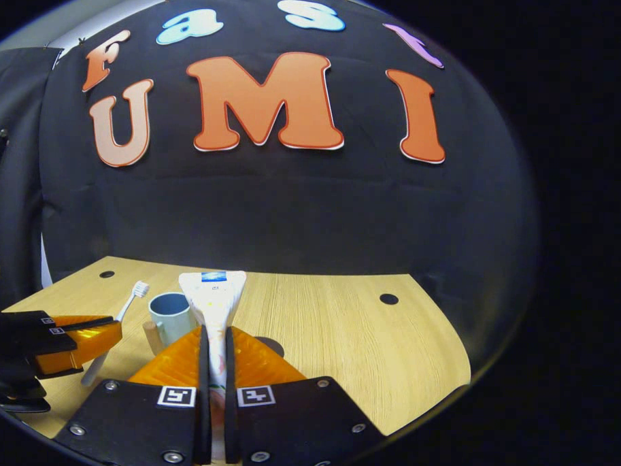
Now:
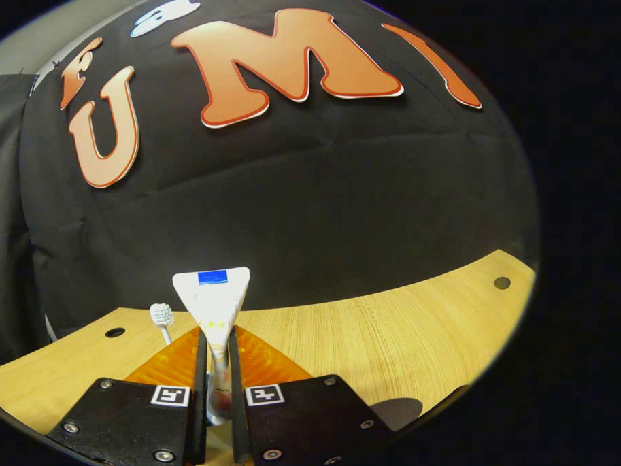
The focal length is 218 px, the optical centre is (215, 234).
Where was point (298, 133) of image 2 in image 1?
[251, 166]
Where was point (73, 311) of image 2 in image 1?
[70, 258]
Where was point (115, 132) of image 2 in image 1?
[131, 130]
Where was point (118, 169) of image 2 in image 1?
[129, 158]
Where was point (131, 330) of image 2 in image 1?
[120, 273]
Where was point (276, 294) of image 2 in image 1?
[218, 258]
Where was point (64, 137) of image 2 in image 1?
[83, 115]
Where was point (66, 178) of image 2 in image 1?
[82, 149]
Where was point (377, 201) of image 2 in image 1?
[291, 216]
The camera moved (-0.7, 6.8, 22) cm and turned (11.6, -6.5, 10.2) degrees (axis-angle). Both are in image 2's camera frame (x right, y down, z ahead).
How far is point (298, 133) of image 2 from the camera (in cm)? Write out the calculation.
In image 1: (251, 166)
Lens distortion: too large to triangulate
Depth by eye ≈ 26.7 cm
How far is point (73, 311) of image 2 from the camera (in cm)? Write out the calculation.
In image 1: (70, 258)
Lens distortion: too large to triangulate
Depth by eye ≈ 58.6 cm
